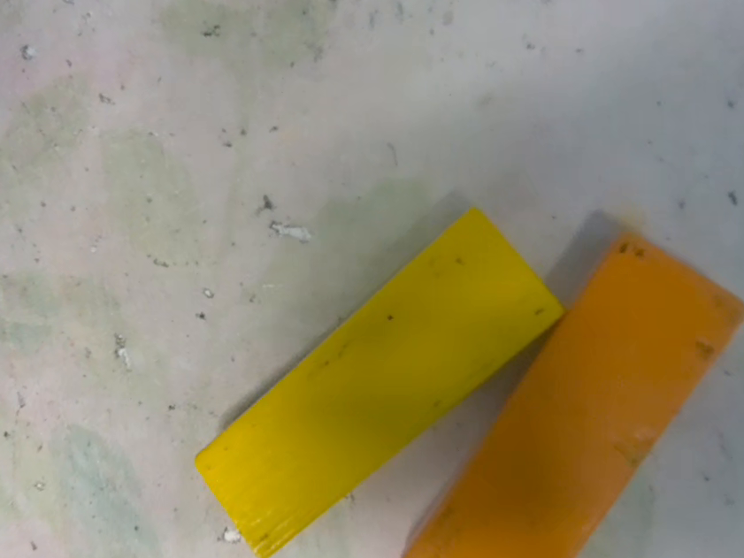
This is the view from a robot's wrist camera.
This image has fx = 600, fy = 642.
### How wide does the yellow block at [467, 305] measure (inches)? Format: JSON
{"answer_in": 1.1}

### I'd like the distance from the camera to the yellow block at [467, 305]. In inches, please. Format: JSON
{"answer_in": 5.3}

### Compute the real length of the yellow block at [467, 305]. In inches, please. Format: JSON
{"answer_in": 3.5}

